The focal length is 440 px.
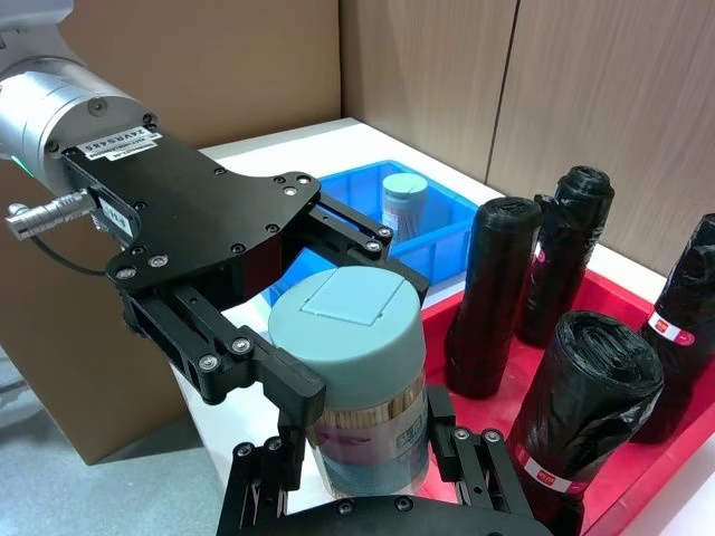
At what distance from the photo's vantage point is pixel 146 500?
3.018 ft

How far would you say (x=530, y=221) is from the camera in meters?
0.27

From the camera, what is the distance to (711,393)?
312 mm

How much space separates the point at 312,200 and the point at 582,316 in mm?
133

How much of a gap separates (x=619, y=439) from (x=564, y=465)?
1.32 inches

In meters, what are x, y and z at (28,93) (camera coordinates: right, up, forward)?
(-0.139, 0.075, 0.185)

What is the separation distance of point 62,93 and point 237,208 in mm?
95

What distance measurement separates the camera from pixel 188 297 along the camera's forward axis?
137 mm

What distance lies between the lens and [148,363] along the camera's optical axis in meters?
0.94

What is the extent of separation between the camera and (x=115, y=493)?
0.94 meters

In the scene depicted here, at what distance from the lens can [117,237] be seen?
7.28 inches

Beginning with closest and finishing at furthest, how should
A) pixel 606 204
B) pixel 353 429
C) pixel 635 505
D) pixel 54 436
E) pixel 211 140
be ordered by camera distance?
pixel 353 429
pixel 635 505
pixel 606 204
pixel 211 140
pixel 54 436

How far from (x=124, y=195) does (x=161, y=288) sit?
1.95 inches

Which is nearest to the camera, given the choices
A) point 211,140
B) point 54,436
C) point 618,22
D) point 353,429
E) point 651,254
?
point 353,429

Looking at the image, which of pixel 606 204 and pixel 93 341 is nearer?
pixel 606 204

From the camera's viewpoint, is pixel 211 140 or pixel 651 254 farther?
pixel 211 140

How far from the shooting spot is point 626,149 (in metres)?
0.48

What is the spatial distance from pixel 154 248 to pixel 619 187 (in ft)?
1.71

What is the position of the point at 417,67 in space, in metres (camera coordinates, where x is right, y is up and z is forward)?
(0.100, 0.325, 0.705)

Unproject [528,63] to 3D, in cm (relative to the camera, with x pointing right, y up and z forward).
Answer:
(21.5, 25.6, 54.2)

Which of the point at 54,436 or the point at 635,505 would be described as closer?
the point at 635,505

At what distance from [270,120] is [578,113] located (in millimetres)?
550

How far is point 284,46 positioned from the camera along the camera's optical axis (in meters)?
0.79
